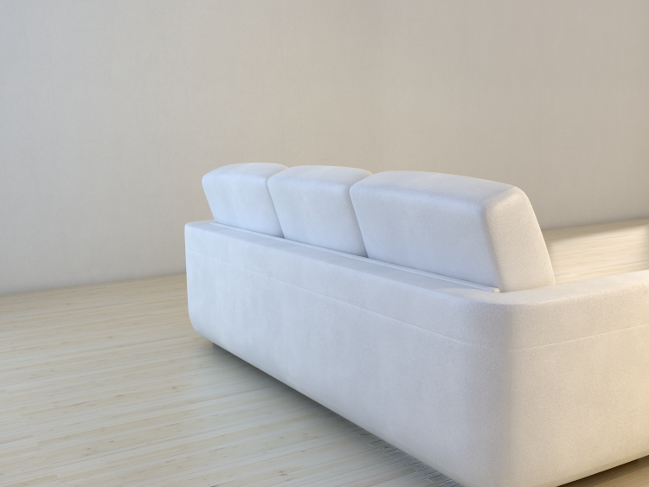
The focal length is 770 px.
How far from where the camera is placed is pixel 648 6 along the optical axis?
770cm

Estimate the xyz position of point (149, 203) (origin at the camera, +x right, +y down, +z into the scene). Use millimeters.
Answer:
(-1206, -274, 5258)

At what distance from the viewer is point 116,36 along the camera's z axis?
501cm

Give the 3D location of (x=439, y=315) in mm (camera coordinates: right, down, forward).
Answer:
(296, 186, 1990)

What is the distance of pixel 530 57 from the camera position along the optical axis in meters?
6.94

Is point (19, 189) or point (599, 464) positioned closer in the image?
point (599, 464)

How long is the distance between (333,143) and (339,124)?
0.16 meters

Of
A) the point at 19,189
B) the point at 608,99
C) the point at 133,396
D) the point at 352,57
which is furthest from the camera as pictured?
the point at 608,99

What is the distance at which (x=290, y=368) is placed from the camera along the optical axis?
2740 millimetres

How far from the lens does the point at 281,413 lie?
8.88ft

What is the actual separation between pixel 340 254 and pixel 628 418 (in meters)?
1.01

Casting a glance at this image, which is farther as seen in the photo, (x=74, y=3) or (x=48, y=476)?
(x=74, y=3)

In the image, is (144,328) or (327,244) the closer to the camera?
(327,244)

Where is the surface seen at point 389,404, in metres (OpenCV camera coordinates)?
(0.19, 0.46, 2.22)

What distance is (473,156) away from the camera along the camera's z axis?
6735mm

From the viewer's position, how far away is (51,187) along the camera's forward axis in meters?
4.91

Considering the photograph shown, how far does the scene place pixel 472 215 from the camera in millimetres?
1955

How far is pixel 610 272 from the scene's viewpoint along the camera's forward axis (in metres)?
5.16

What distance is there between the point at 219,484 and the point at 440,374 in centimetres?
71

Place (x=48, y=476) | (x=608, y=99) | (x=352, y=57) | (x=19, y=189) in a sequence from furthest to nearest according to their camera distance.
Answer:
1. (x=608, y=99)
2. (x=352, y=57)
3. (x=19, y=189)
4. (x=48, y=476)

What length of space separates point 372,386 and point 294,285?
0.52 metres

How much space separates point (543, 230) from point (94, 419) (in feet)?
17.8

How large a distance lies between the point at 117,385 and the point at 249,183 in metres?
0.96
